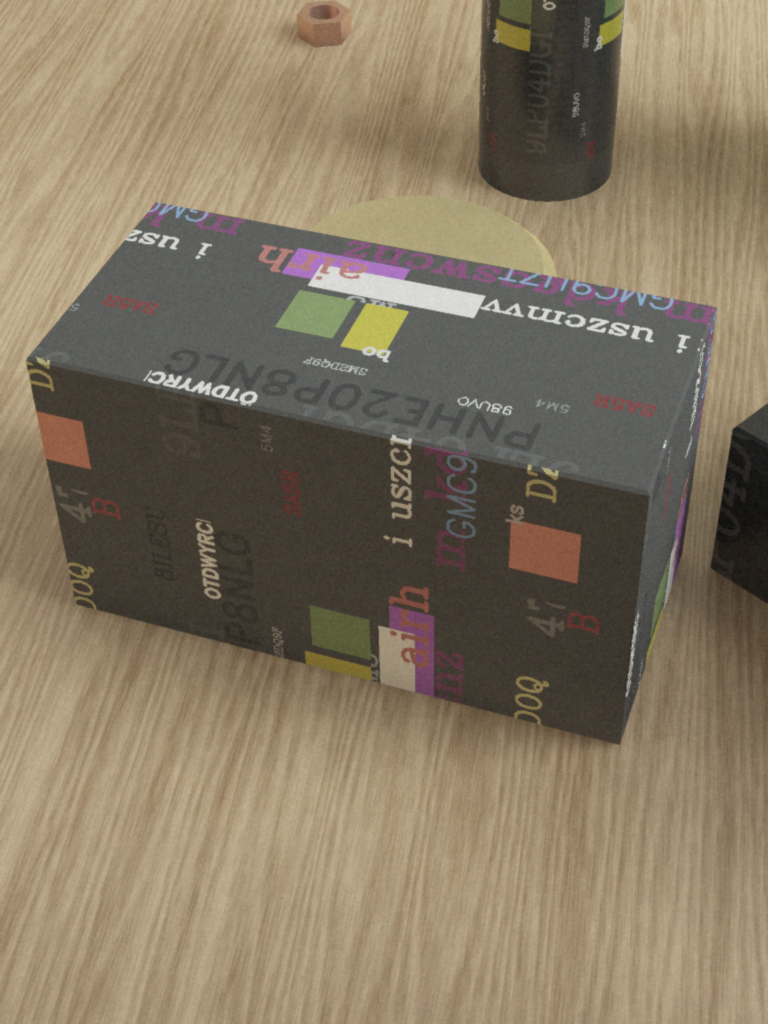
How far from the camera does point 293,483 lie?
0.393 metres

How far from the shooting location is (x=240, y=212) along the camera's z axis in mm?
594

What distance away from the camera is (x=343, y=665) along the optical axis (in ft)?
1.414

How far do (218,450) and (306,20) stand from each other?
337mm

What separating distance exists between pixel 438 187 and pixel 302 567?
23.5 cm

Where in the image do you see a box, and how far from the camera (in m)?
[377, 460], 0.379 m

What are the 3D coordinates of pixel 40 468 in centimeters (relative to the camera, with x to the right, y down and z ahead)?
(-10.1, -1.3, 49.5)

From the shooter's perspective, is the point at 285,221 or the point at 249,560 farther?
the point at 285,221

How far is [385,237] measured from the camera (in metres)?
0.518

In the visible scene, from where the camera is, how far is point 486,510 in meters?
0.377

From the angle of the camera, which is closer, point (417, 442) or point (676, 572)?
point (417, 442)

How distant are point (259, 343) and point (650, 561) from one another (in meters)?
0.105

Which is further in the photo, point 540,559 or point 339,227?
point 339,227

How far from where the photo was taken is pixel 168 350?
39.7 centimetres

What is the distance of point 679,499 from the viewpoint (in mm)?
422

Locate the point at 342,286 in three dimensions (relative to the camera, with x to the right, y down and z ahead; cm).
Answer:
(-1.0, -5.5, 41.5)

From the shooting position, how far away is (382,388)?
385 mm

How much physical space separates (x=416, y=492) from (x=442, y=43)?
0.354 metres
